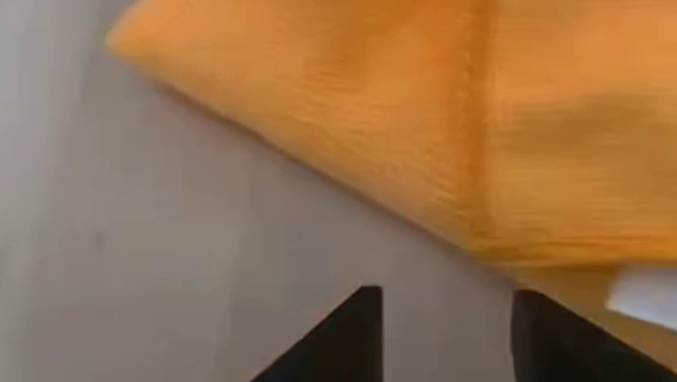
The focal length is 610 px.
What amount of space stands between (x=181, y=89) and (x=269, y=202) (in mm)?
32

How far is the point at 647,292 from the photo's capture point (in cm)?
10.9

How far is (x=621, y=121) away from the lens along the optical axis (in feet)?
0.361

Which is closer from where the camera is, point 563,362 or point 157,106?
point 563,362

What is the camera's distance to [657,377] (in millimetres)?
69

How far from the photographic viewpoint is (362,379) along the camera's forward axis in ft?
0.248

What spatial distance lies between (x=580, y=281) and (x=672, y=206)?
0.022m

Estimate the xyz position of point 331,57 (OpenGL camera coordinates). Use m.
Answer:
(-0.001, 0.029, -0.135)

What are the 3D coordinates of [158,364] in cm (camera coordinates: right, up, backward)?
(-3.9, -3.8, -13.5)

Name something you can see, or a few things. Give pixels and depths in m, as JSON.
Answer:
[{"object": "table", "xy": [15, 226], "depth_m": 0.150}]

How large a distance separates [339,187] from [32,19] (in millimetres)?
92

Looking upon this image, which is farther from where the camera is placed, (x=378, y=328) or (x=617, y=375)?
(x=378, y=328)

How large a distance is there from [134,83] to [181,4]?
2.5 centimetres

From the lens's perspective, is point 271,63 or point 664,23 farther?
point 271,63

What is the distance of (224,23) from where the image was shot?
0.138 meters

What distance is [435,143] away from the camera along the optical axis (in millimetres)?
123

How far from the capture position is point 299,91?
0.133m

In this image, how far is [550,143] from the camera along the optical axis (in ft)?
0.375
